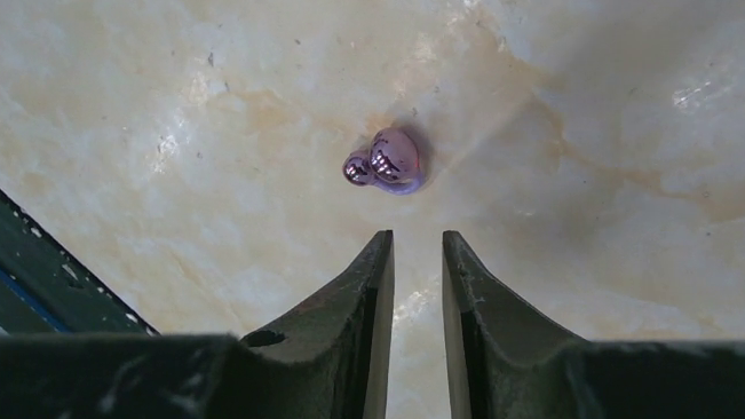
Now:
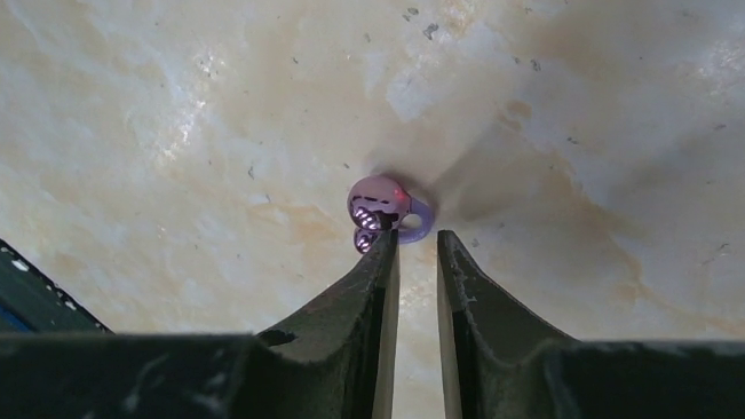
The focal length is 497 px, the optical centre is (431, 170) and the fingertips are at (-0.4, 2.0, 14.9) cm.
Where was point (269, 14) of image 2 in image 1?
out of view
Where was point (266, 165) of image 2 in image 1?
[224, 49]
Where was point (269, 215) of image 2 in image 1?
[227, 105]
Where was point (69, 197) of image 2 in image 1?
[39, 107]
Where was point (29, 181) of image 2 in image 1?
out of view
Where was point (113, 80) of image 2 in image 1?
out of view
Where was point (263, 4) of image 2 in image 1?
out of view
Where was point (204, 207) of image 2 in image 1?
[166, 102]
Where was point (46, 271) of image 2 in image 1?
[13, 196]
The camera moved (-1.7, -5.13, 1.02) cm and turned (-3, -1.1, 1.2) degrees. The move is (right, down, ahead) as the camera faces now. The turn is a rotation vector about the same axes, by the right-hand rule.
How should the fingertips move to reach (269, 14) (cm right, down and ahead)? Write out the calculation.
In image 1: out of view, so can't triangulate
Depth ~ 14.2 cm
Right of the camera = (x - centre x) * depth / focal length = (269 - 431) * 14.2 / 497 = -4.6 cm
Down from the camera = (y - centre y) * depth / focal length = (14 - 170) * 14.2 / 497 = -4.5 cm
Offset = (right, down, depth) - fingertips = (-4.6, -4.5, 14.2) - (-0.4, 2.0, 14.9) = (-4.2, -6.5, -0.7) cm
Is that point where the fingertips would close? no
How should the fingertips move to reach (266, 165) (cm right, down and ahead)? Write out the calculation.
In image 1: (224, 49)
Lens distortion: small
Corrected for the turn = (224, 49) rotated by (3, 1.1, -1.2) degrees = (230, 26)
Parallax in y = 26 - 165 = -139 px
Pixels from centre = 26 - 170 = -144 px
Depth = (focal length * move down - pixels from centre * move ahead) / parallax = (497 * (-5.13) - (-144) * 1.02) / (-139) = (-2549.61 - (-146.88)) / (-139) = -2402.73 / (-139) = 17.3 cm
Right of the camera = (x - centre x) * depth / focal length = (266 - 431) * 17.3 / 497 = -5.7 cm
Down from the camera = (y - centre y) * depth / focal length = (165 - 170) * 17.3 / 497 = -0.2 cm
Offset = (right, down, depth) - fingertips = (-5.7, -0.2, 17.3) - (-0.4, 2.0, 14.9) = (-5.3, -2.2, 2.4) cm
Is that point where the fingertips would close? no
